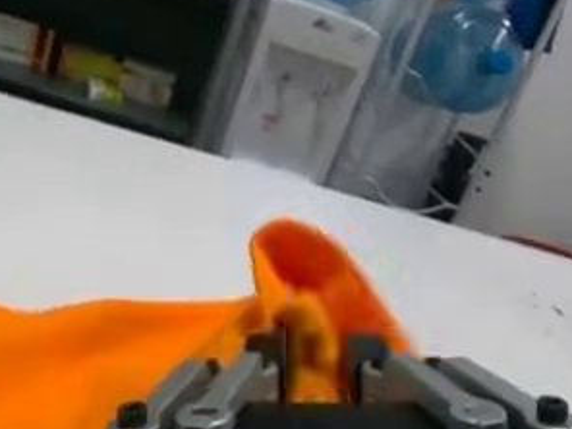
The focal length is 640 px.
(1) Depth reading at the spot at pixel (426,97) in m?
Solution: 1.73 metres.
(2) Which of these is closer to the viewer: the spot at pixel (387,198) or the spot at pixel (230,143)?
Solution: The spot at pixel (230,143).
(3) When you look at this photo, can you tell me which of the two, the spot at pixel (507,331) or the spot at pixel (120,58), is positioned farther away from the camera that took it?
Solution: The spot at pixel (120,58).
